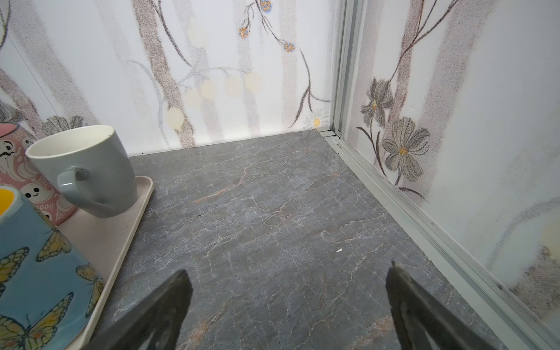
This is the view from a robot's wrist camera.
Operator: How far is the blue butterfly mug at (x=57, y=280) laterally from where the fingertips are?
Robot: left: 18.4 cm
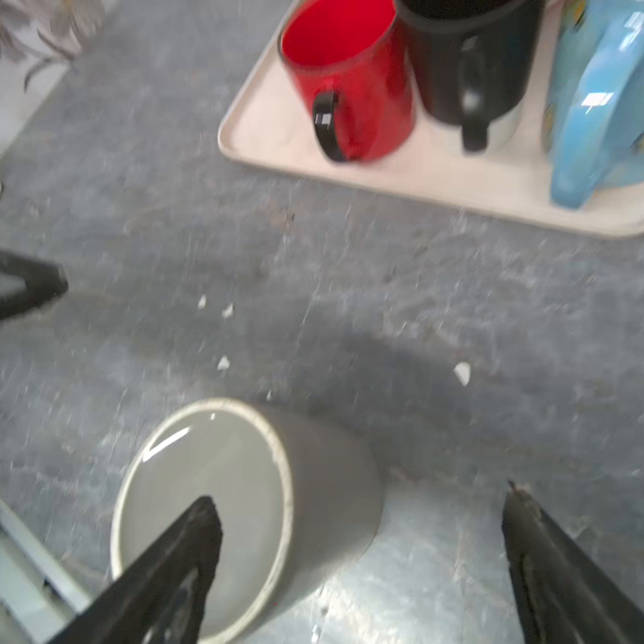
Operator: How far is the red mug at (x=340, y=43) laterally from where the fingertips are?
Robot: left: 1.1 cm
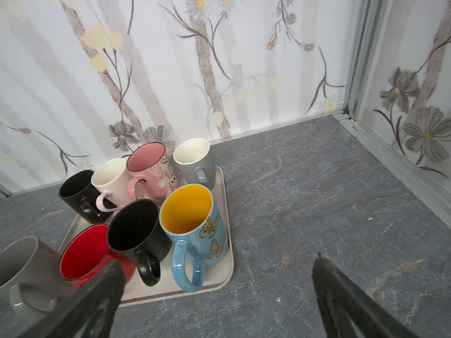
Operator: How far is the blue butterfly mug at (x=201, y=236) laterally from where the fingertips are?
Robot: left: 1.9 cm
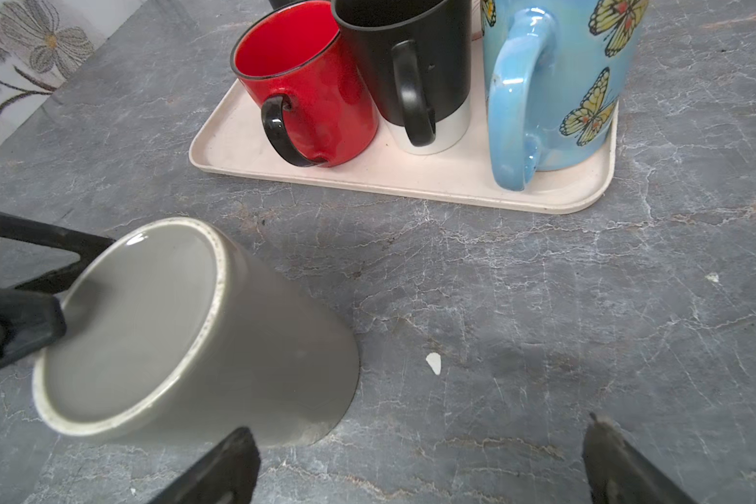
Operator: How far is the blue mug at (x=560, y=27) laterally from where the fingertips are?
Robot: right: 6.6 cm
